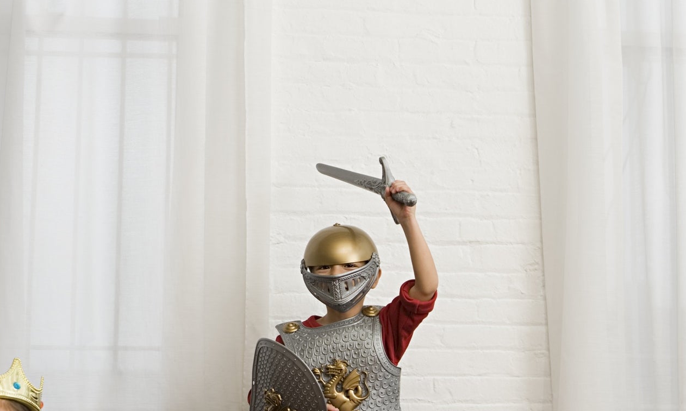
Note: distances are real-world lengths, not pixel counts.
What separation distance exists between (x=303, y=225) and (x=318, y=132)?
0.87ft

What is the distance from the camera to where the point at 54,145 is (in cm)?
215

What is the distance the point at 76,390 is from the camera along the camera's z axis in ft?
6.94

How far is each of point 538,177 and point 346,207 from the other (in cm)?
57

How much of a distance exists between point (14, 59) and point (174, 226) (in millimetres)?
612

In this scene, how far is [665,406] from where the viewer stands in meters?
2.27

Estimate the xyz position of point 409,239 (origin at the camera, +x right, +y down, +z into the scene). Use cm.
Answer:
(15, 7, 181)

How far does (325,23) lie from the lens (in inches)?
90.6

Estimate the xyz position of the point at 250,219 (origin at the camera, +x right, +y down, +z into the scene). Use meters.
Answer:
(-0.25, 0.04, 2.18)

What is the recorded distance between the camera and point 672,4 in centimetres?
234

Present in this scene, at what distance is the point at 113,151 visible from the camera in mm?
2169

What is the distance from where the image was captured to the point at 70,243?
2138mm

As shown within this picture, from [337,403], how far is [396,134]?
2.73 ft

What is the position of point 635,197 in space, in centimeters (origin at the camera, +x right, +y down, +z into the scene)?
(82, -2, 231)

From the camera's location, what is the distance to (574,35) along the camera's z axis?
2.28 metres

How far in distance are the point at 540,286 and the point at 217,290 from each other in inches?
35.9

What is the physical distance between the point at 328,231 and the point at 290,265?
42 cm

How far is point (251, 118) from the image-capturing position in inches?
86.7
